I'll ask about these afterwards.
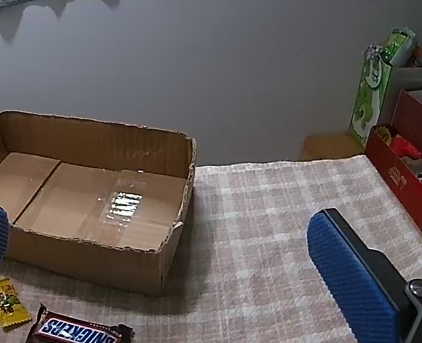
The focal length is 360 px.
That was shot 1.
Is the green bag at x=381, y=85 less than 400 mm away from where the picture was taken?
Nope.
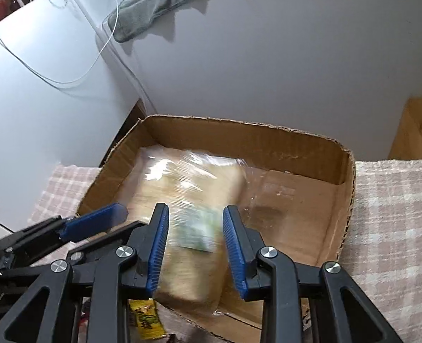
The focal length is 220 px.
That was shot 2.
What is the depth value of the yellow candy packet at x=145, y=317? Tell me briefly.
Maybe 179 mm.
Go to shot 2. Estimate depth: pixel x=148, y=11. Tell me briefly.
463 mm or so.
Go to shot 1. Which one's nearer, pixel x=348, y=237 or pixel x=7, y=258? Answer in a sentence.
Pixel x=348, y=237 is nearer.
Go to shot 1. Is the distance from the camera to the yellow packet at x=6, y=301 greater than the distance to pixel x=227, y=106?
Nope.
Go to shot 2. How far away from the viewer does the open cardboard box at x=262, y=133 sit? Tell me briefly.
205 mm or so.
